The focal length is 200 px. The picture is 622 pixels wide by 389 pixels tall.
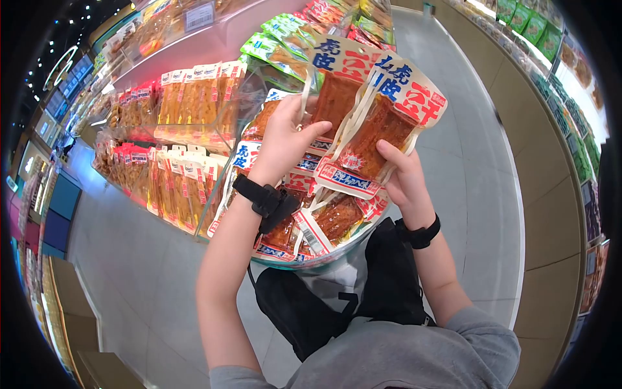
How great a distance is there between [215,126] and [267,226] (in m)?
0.221

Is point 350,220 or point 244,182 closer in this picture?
point 244,182

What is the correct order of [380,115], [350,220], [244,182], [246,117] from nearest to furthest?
[380,115] → [244,182] → [350,220] → [246,117]

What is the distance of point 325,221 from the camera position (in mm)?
322

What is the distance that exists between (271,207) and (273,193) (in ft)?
0.068

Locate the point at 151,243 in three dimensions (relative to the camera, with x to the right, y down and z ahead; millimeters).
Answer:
(-965, 330, 881)

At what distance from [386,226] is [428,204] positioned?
0.287 ft

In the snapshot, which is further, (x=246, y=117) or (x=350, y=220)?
(x=246, y=117)

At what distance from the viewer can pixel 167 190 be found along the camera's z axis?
14.76 inches

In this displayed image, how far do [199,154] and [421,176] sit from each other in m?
0.410

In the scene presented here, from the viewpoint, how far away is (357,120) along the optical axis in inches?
8.21

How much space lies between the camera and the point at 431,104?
187mm

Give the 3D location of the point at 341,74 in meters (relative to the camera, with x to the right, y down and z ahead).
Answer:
(0.035, -0.132, 0.203)

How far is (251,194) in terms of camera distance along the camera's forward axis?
0.730 feet

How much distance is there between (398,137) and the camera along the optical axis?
217 millimetres

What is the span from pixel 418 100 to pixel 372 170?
109 millimetres

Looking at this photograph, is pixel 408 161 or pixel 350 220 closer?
pixel 408 161

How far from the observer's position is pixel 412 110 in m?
0.195

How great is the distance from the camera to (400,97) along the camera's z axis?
18.6 centimetres

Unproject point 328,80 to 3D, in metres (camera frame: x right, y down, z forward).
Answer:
(0.021, -0.127, 0.207)

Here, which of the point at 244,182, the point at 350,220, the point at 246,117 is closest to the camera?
the point at 244,182

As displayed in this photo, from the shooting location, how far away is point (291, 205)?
11.16 inches

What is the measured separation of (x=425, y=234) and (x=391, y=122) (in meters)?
0.172
